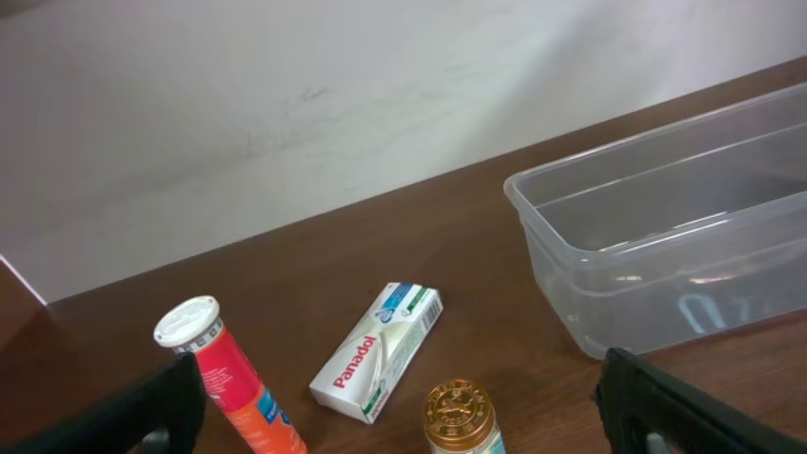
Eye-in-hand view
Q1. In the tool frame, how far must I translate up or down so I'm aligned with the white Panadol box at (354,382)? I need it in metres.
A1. Down 0.153 metres.

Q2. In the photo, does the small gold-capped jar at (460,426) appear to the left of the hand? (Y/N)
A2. N.

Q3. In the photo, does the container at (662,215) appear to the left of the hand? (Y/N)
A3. N.

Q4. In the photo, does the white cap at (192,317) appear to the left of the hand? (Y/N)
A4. Y.

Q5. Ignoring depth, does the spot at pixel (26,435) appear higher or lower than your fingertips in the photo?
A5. Lower.

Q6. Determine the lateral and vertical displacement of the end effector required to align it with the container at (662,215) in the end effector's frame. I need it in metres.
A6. Right 0.225 metres and down 0.074 metres.

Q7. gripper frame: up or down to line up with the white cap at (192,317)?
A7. Down.

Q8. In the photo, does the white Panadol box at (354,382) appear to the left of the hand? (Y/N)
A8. Y.

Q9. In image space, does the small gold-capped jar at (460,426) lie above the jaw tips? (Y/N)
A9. N.

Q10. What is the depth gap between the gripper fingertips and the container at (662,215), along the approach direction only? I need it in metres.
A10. 0.254 metres.

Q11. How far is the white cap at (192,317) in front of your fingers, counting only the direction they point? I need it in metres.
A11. 0.092 metres.

